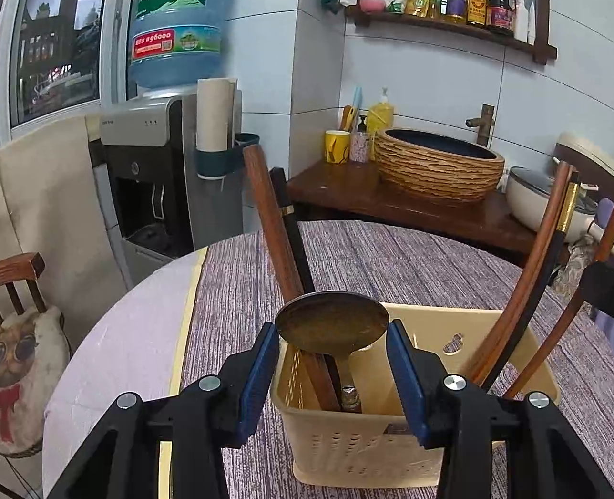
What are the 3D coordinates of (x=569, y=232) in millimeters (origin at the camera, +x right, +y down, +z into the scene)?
(629, -44, 493)

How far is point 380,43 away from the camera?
84.5 centimetres

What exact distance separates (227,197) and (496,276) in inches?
28.28

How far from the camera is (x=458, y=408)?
62 mm

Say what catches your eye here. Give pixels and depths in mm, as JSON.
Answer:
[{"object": "basket", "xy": [530, 347], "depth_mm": 127}]

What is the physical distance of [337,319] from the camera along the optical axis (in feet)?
0.381

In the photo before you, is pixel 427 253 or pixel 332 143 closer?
pixel 427 253

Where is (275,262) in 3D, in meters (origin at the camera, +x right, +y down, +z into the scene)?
(-0.014, 0.006, 0.130)

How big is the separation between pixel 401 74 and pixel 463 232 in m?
0.648

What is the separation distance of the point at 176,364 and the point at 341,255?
0.299 m

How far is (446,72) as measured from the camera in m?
0.804

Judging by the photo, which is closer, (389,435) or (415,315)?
(389,435)

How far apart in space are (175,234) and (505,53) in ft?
3.979

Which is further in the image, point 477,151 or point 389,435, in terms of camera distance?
point 477,151

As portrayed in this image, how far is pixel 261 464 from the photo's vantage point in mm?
196

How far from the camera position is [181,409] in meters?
0.065

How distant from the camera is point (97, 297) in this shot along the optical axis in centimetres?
75.9

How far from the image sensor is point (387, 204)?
67.3cm
